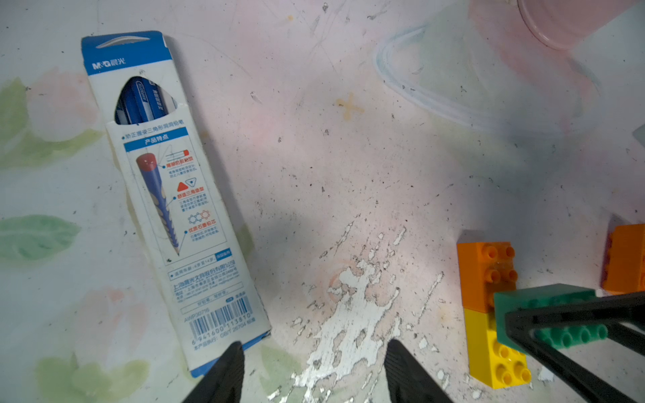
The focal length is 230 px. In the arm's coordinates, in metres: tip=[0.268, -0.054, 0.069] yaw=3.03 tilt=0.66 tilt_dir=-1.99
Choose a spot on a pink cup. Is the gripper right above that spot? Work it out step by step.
Pink cup: pixel (561, 21)
Where the gripper would land: (294, 308)
Error right in the picture ≈ 0.254 m
Error up in the picture ≈ 0.245 m
Picture right, in the arm's axes = (cos(yaw), sin(yaw)) = (cos(3.03), sin(3.03)) = (-0.994, 0.111)
Picture up, in the arm's axes = (-sin(yaw), cos(yaw)) = (-0.111, -0.994)
Move = error right × picture right + error up × picture up = 0.254 × (-0.994, 0.111) + 0.245 × (-0.111, -0.994) = (-0.280, -0.215) m
Target = tip + move = (0.268, -0.054) + (-0.280, -0.215) = (-0.012, -0.269) m
Length of the move = √((-0.280)² + (-0.215)²) = 0.353 m
Lined up (within 0.02 m)? 0.353 ≥ 0.02, so no
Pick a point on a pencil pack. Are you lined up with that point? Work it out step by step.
Pencil pack: pixel (216, 309)
Where the gripper would land: (294, 308)
Error right in the picture ≈ -0.048 m
Error up in the picture ≈ 0.005 m
Picture right, in the arm's axes = (cos(yaw), sin(yaw)) = (cos(3.03), sin(3.03)) = (-0.994, 0.111)
Picture up, in the arm's axes = (-sin(yaw), cos(yaw)) = (-0.111, -0.994)
Move = error right × picture right + error up × picture up = -0.048 × (-0.994, 0.111) + 0.005 × (-0.111, -0.994) = (0.047, -0.010) m
Target = tip + move = (0.268, -0.054) + (0.047, -0.010) = (0.315, -0.064) m
Length of the move = √(0.047² + (-0.010)²) = 0.048 m
Lined up (within 0.02 m)? 0.048 ≥ 0.02, so no
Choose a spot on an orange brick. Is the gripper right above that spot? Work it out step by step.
Orange brick: pixel (487, 273)
Where the gripper would land: (294, 308)
Error right in the picture ≈ 0.137 m
Error up in the picture ≈ 0.021 m
Picture right, in the arm's axes = (cos(yaw), sin(yaw)) = (cos(3.03), sin(3.03)) = (-0.994, 0.111)
Picture up, in the arm's axes = (-sin(yaw), cos(yaw)) = (-0.111, -0.994)
Move = error right × picture right + error up × picture up = 0.137 × (-0.994, 0.111) + 0.021 × (-0.111, -0.994) = (-0.139, -0.006) m
Target = tip + move = (0.268, -0.054) + (-0.139, -0.006) = (0.129, -0.060) m
Length of the move = √((-0.139)² + (-0.006)²) = 0.139 m
Lined up (within 0.02 m)? 0.139 ≥ 0.02, so no
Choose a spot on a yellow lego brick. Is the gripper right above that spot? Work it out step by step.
Yellow lego brick: pixel (498, 364)
Where the gripper would land: (294, 308)
Error right in the picture ≈ 0.143 m
Error up in the picture ≈ -0.037 m
Picture right, in the arm's axes = (cos(yaw), sin(yaw)) = (cos(3.03), sin(3.03)) = (-0.994, 0.111)
Picture up, in the arm's axes = (-sin(yaw), cos(yaw)) = (-0.111, -0.994)
Move = error right × picture right + error up × picture up = 0.143 × (-0.994, 0.111) + (-0.037) × (-0.111, -0.994) = (-0.138, 0.053) m
Target = tip + move = (0.268, -0.054) + (-0.138, 0.053) = (0.130, -0.001) m
Length of the move = √((-0.138)² + 0.053²) = 0.148 m
Lined up (within 0.02 m)? 0.148 ≥ 0.02, so no
